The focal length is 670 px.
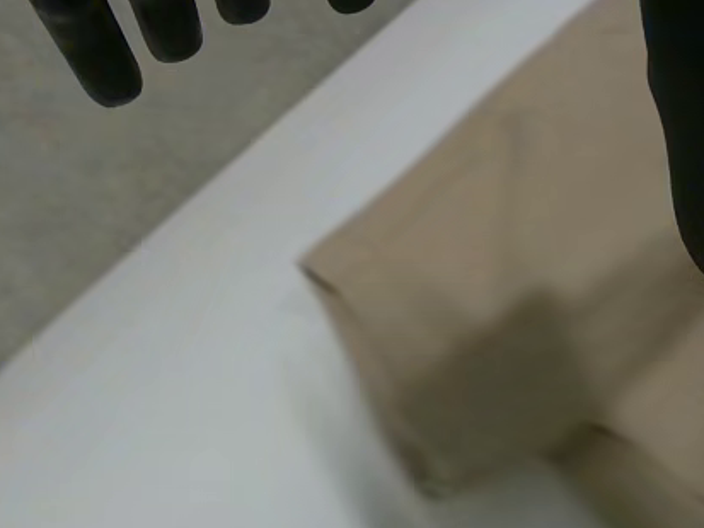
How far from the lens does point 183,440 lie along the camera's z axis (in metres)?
0.416

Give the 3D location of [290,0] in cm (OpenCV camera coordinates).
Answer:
(-6.6, -28.3, 70.4)

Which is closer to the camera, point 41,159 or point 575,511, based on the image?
point 575,511

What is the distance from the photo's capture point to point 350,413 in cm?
34.5

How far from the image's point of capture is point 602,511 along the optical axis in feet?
0.778

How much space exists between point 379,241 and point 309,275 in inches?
2.25

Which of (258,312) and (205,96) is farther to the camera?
(205,96)

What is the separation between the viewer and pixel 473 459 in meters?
0.283

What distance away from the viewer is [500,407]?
292mm

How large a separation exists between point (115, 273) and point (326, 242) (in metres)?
0.333

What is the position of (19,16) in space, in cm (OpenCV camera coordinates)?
(-31.1, -23.2, 61.5)

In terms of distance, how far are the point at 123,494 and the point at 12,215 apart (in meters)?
0.382

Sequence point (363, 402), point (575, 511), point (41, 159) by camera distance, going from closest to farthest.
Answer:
point (575, 511), point (363, 402), point (41, 159)

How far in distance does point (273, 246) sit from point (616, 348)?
30.7cm

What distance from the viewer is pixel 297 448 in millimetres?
350

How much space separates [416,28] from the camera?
2.249 ft

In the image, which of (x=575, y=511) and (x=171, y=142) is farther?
(x=171, y=142)

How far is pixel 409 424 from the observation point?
316 mm

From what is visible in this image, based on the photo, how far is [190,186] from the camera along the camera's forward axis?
732 millimetres

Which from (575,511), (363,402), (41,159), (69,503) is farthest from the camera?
(41,159)

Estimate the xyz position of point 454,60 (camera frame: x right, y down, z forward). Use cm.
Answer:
(8.9, -17.7, 57.1)

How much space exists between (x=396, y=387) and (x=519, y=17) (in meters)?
0.366

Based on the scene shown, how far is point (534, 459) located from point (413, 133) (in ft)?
1.023
